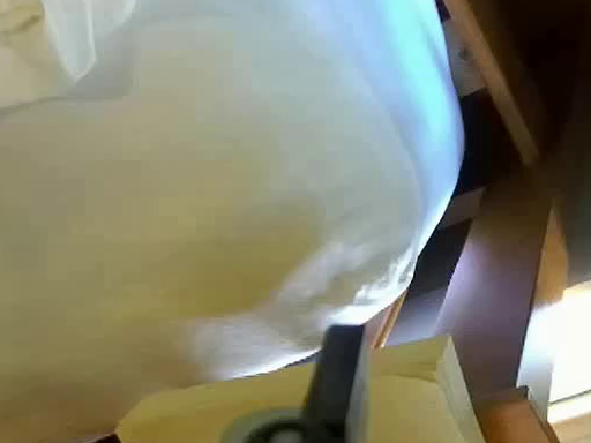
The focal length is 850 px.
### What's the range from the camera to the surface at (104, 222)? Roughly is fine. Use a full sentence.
In this image, the depth of the surface at (104, 222) is roughly 60 centimeters.

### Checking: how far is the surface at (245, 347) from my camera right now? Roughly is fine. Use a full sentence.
Seen from the camera, the surface at (245, 347) lies at a depth of 64 centimeters.

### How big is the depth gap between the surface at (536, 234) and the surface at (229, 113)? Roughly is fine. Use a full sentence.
The front-to-back separation from the surface at (229, 113) back to the surface at (536, 234) is 10 centimeters.

